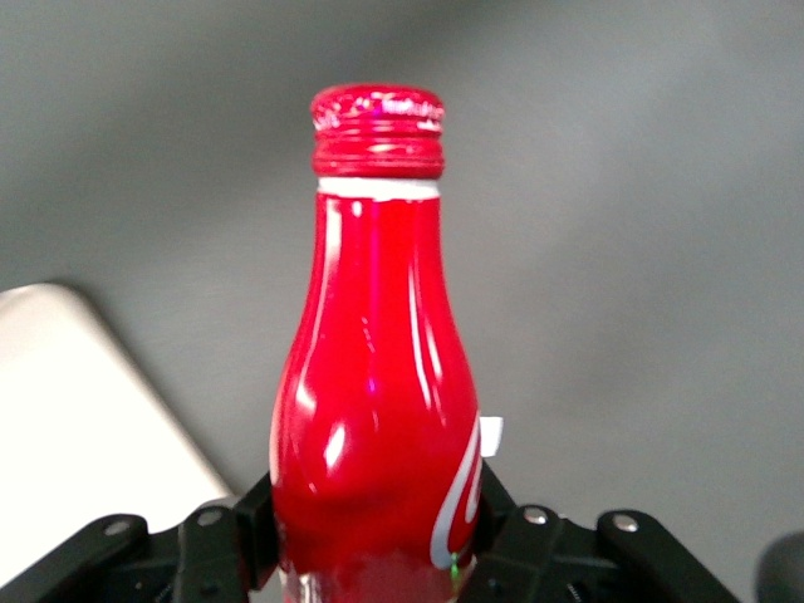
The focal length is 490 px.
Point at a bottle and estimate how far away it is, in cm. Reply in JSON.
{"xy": [374, 426], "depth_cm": 9.1}
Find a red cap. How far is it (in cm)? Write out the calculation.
Position in the image: (378, 131)
Endpoints: (317, 131), (440, 131)
Apparent size = 440 - 317 = 123 px
Physical size: about 2.4 cm
Depth = focal length * physical size / apparent size = 490 * 2.4 / 123 = 9.6 cm
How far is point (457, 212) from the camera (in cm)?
31.8
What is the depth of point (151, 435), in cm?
34.4
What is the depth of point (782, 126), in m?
0.300
